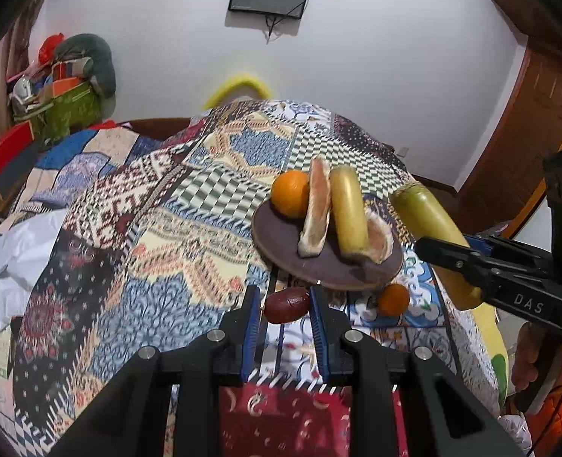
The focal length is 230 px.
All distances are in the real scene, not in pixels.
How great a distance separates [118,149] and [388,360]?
902 mm

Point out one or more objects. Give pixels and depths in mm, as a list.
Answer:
- brown plate [278,239]: 265 mm
- patchwork cloth [146,223]: 230 mm
- small dark red fruit [287,305]: 113 mm

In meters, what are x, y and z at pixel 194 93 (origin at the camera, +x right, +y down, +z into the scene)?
(-0.534, -0.827, 1.177)

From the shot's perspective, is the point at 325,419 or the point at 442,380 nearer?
the point at 442,380

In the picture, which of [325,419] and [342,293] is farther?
[342,293]

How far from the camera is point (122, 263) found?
205mm

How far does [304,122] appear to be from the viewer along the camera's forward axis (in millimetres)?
536

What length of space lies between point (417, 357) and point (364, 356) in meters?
0.02

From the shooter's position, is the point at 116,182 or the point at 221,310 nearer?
the point at 221,310

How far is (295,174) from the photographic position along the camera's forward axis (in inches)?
11.64

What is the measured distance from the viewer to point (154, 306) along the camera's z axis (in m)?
0.17

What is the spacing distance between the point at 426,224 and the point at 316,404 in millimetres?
164

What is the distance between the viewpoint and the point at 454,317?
0.721ft

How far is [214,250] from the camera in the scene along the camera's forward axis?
233mm

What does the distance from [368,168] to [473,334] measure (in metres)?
0.40

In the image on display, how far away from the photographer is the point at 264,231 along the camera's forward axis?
0.26 metres

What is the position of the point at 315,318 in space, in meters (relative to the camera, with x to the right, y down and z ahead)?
(0.014, 0.037, 0.090)

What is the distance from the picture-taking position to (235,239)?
0.26 meters
